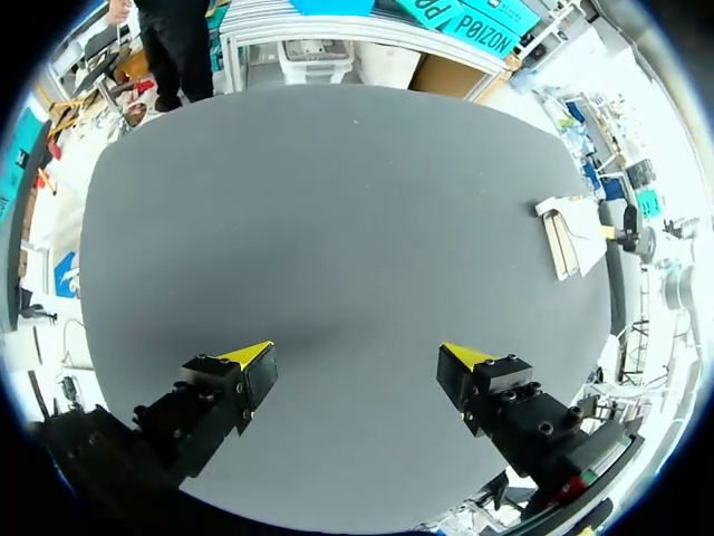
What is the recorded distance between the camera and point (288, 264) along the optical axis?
0.223 m

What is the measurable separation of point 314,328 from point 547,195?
0.514 meters

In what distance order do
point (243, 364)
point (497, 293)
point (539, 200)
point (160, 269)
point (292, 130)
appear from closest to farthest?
point (243, 364), point (160, 269), point (292, 130), point (497, 293), point (539, 200)

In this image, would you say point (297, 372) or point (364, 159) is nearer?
point (297, 372)

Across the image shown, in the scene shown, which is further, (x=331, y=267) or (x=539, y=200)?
(x=539, y=200)

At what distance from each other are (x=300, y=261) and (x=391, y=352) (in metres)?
0.130

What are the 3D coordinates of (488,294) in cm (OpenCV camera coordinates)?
(17.3, 3.7, 27.5)

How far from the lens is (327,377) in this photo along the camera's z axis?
0.213 m

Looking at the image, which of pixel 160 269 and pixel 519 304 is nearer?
pixel 160 269

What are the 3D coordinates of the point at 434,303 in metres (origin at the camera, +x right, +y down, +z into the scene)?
(0.087, 0.042, 0.253)

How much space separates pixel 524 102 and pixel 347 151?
370.0 cm

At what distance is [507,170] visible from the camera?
334 millimetres

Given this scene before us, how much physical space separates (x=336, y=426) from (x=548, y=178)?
620mm

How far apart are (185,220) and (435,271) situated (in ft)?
0.933

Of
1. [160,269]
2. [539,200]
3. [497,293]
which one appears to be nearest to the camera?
[160,269]

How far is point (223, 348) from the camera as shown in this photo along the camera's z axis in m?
0.193

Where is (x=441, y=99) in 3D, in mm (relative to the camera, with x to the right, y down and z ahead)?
(151, -297, 327)

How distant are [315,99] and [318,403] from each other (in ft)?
1.216

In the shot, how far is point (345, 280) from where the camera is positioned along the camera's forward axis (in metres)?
0.233

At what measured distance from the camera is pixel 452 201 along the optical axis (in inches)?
11.18

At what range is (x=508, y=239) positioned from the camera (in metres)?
0.302

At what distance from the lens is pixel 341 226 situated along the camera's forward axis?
24.2cm

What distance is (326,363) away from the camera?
21.5 centimetres
